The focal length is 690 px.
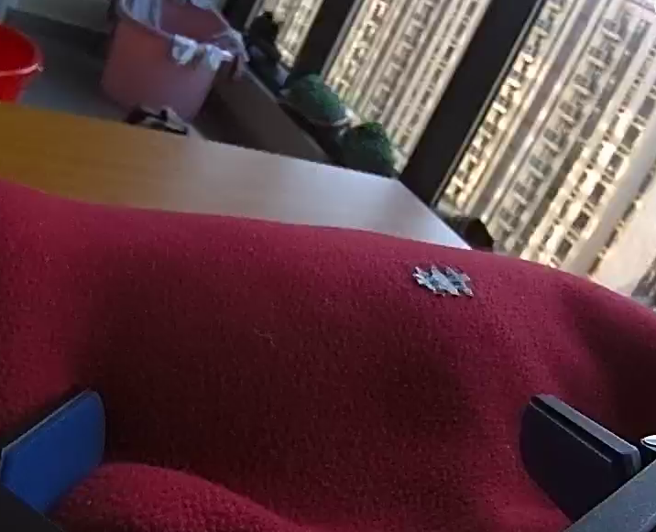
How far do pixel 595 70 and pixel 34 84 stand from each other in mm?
1581

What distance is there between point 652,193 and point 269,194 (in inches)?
37.51

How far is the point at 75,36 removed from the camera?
2.362 metres

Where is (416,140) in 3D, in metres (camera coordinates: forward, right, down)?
(1.725, 0.227, -0.319)

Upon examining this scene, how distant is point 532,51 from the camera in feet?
4.705

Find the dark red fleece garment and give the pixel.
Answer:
[310, 328]

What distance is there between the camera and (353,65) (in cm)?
200.6

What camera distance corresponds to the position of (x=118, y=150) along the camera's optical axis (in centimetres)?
46.4

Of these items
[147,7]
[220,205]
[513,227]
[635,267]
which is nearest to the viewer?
[220,205]

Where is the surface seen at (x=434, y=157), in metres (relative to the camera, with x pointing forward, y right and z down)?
(1.571, 0.249, -0.252)

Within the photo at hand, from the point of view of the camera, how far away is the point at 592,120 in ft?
4.312

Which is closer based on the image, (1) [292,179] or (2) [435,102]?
(1) [292,179]

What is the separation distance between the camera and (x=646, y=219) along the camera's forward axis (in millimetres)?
1207

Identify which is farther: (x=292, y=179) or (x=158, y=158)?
(x=292, y=179)

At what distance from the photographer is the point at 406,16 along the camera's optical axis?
1.829m

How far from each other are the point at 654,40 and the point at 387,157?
0.706 m

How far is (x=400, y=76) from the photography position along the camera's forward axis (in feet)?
5.977

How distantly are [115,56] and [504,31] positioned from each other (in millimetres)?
1244
